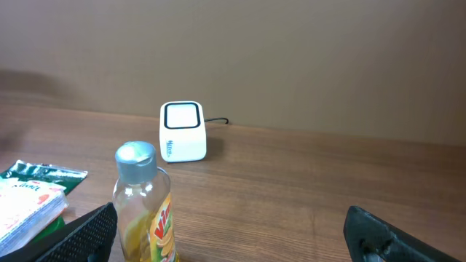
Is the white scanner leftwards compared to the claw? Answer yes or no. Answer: Yes.
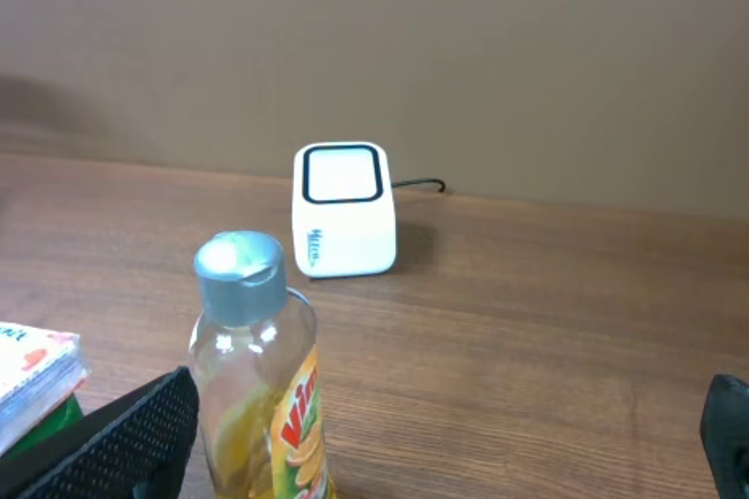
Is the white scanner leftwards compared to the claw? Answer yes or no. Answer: Yes.
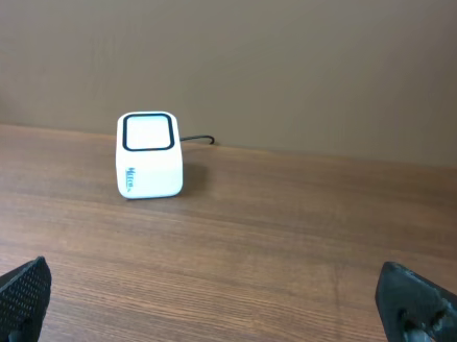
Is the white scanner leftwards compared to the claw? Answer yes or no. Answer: Yes.
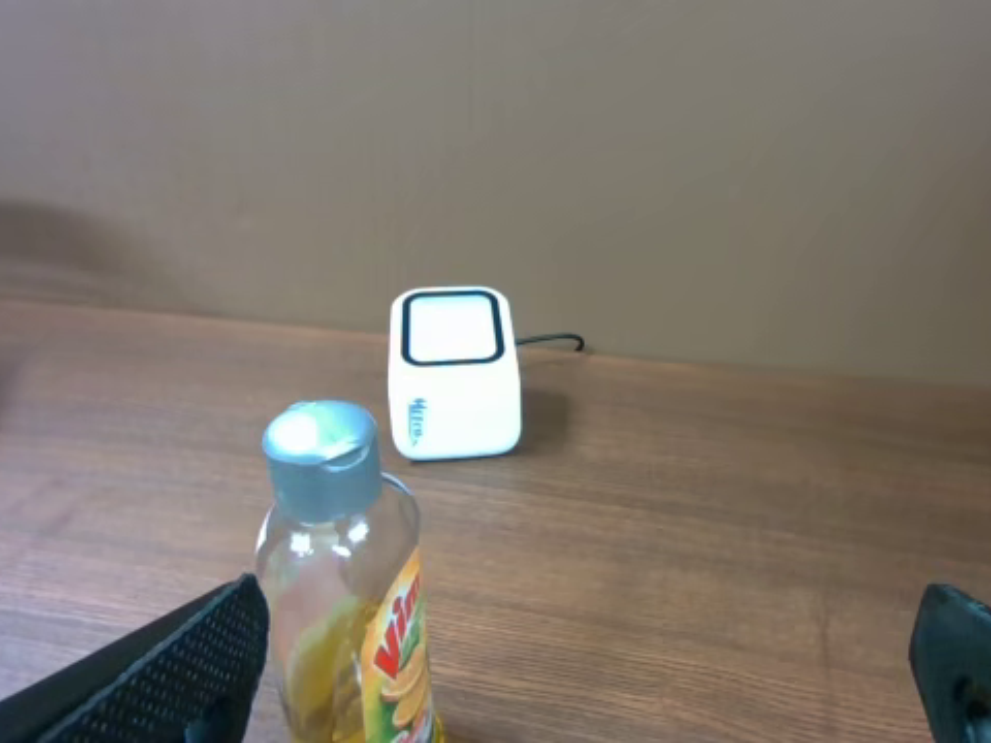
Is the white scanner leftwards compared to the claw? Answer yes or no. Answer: Yes.
